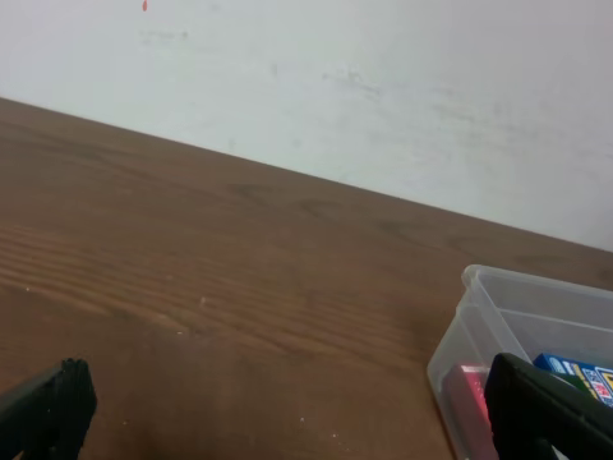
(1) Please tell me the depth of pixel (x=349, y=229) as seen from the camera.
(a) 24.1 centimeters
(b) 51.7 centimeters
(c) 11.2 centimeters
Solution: b
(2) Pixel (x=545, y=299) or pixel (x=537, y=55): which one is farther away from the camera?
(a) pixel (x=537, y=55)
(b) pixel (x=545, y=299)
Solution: a
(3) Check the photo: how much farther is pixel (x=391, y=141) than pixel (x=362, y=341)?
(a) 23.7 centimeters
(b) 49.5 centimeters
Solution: a
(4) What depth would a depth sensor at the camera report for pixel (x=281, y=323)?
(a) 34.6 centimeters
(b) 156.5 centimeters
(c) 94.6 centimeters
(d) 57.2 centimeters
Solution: a
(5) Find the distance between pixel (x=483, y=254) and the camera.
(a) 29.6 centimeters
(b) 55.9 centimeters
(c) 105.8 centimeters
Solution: b
